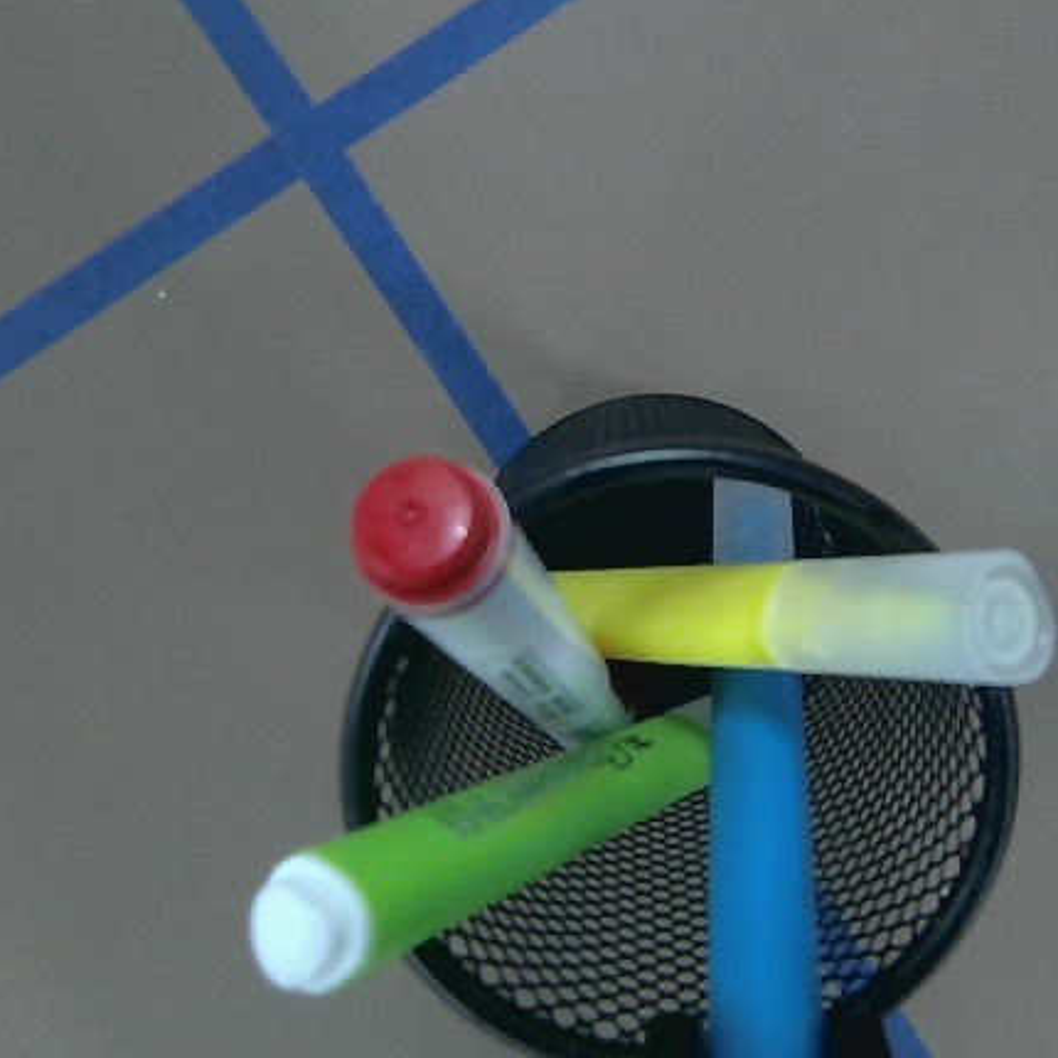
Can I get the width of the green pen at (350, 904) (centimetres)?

About 1.2cm across.

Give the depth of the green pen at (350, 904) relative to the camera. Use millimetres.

About 108mm from the camera.

